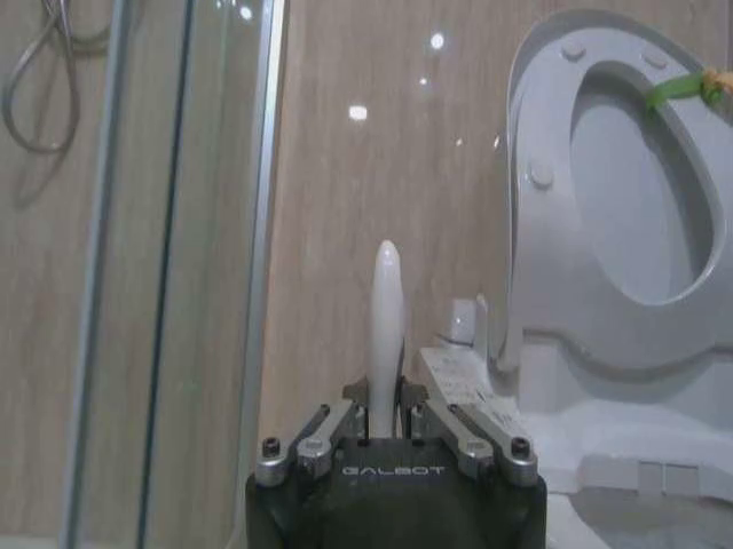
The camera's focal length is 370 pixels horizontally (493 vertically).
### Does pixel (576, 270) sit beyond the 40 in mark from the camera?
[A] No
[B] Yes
[A] No

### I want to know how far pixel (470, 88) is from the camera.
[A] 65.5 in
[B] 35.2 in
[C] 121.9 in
[B] 35.2 in

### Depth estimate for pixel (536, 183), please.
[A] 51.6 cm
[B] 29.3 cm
[A] 51.6 cm

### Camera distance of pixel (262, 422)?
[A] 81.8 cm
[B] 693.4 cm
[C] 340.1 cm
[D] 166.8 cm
[A] 81.8 cm

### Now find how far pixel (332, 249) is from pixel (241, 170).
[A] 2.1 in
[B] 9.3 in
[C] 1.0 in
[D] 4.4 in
[B] 9.3 in

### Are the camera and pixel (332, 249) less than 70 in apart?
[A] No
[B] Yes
[B] Yes

